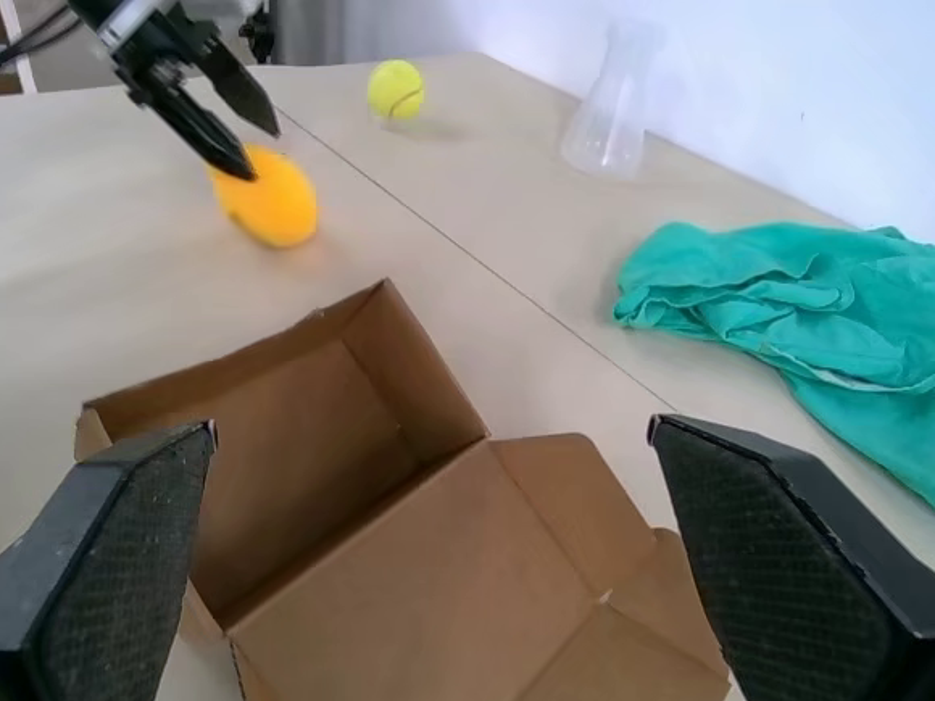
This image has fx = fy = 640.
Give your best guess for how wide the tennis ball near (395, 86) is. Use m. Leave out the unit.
0.056
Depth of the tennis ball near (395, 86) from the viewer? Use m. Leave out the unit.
0.619
